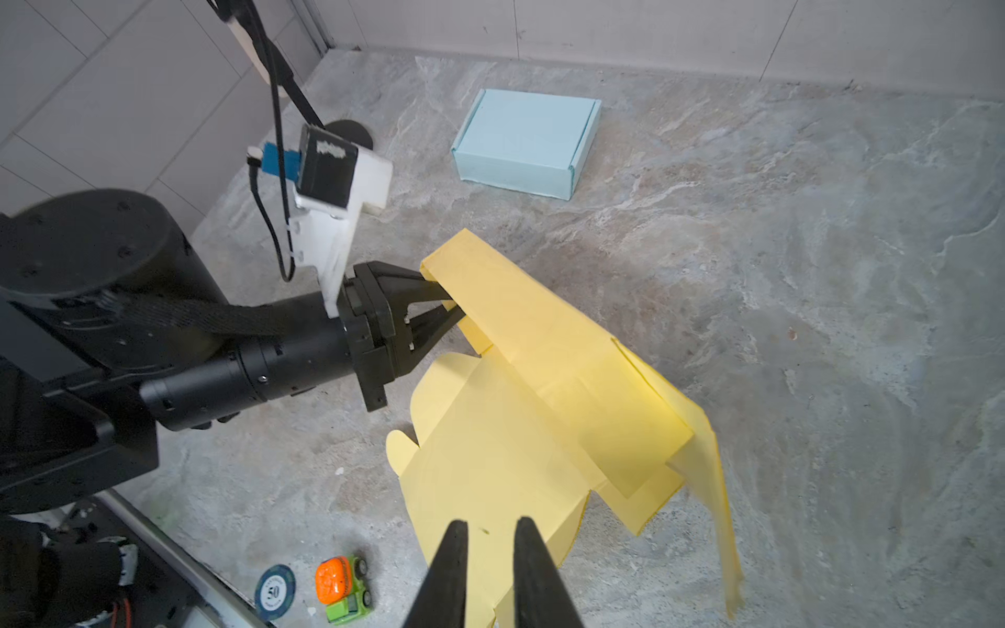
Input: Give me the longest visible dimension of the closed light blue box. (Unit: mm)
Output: 162 mm.
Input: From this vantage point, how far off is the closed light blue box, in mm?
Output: 413 mm.
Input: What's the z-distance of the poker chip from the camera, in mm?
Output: 326 mm.
